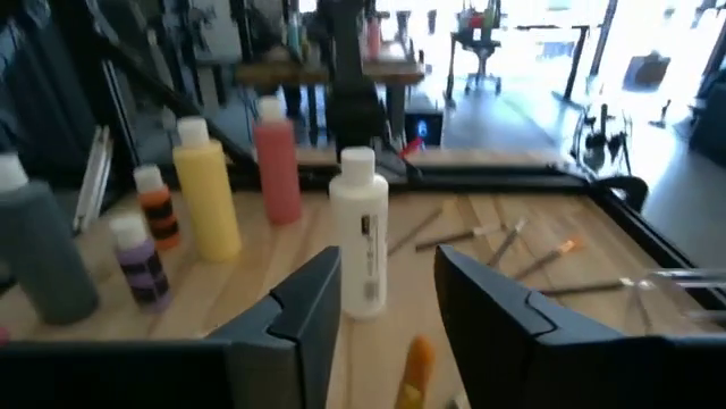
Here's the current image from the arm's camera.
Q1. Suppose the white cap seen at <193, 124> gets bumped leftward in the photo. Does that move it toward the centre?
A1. no

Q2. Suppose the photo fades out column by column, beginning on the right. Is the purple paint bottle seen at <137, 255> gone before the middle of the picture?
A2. no

